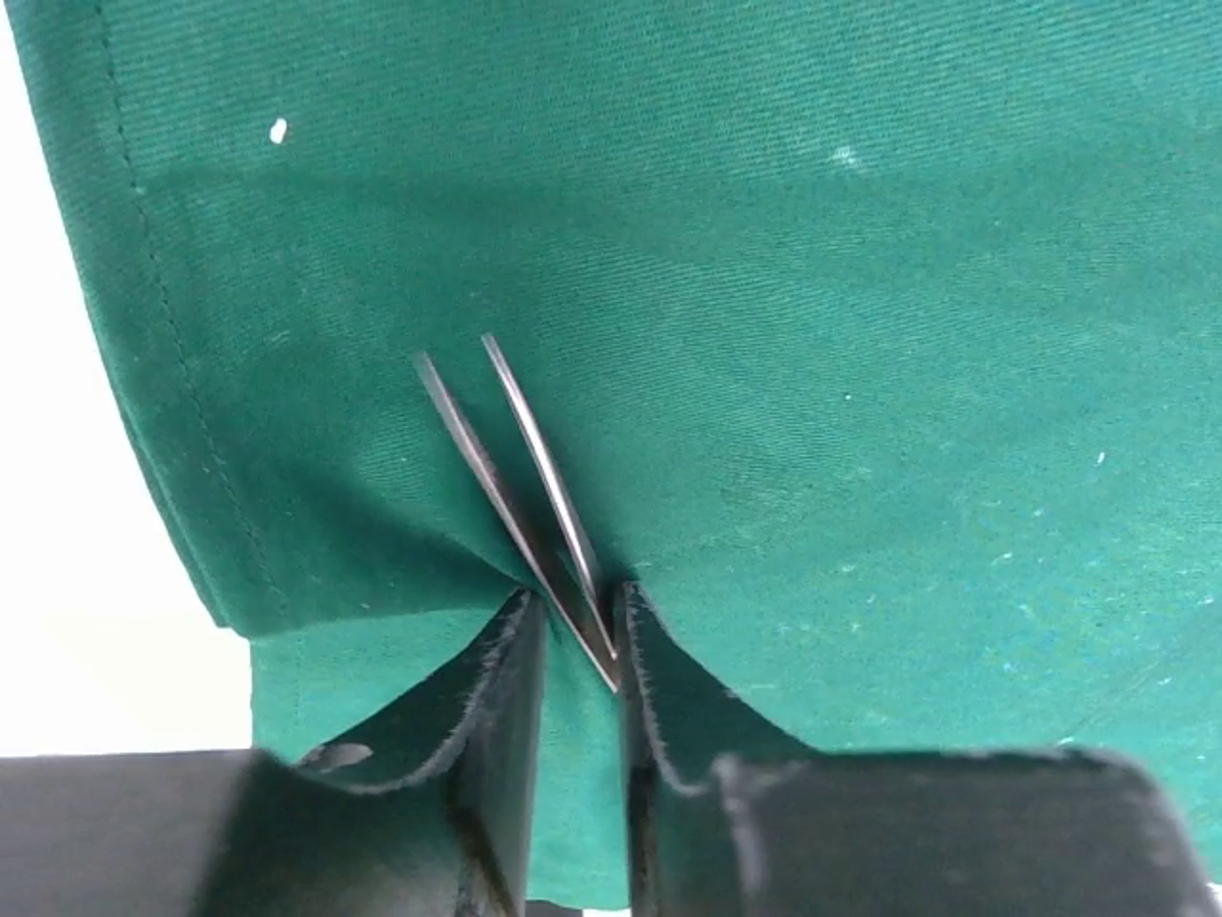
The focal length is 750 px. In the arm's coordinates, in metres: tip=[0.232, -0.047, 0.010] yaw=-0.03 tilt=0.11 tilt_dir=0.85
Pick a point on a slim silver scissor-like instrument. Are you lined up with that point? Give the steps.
Slim silver scissor-like instrument: at (579, 600)
Going straight down, the gripper lands at: (582, 587)
Offset right in the image ≈ -0.001 m
Offset up in the image ≈ 0.002 m
Image right, in the arm's axes = (cos(yaw), sin(yaw)) = (cos(-0.03), sin(-0.03)) = (1.000, -0.030)
Image up, in the arm's axes = (-sin(yaw), cos(yaw)) = (0.030, 1.000)
Move = offset right × image right + offset up × image up = -0.001 × (1.000, -0.030) + 0.002 × (0.030, 1.000) = (-0.001, 0.002) m
New position = tip + move = (0.232, -0.047) + (-0.001, 0.002) = (0.231, -0.045) m
Length of the move = √((-0.001)² + 0.002²) = 0.002 m
Lined up (within 0.02 m)? 0.002 < 0.02, so yes
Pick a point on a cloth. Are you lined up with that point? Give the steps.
Cloth: at (846, 285)
Going straight down, the gripper lands at: (582, 587)
Offset right in the image ≈ 0.037 m
Offset up in the image ≈ 0.069 m
Image right, in the arm's axes = (cos(yaw), sin(yaw)) = (cos(-0.03), sin(-0.03)) = (1.000, -0.030)
Image up, in the arm's axes = (-sin(yaw), cos(yaw)) = (0.030, 1.000)
Move = offset right × image right + offset up × image up = 0.037 × (1.000, -0.030) + 0.069 × (0.030, 1.000) = (0.039, 0.068) m
New position = tip + move = (0.232, -0.047) + (0.039, 0.068) = (0.271, 0.021) m
Length of the move = √(0.039² + 0.068²) = 0.078 m
Lined up (within 0.02 m)? 0.078 ≥ 0.02, so no
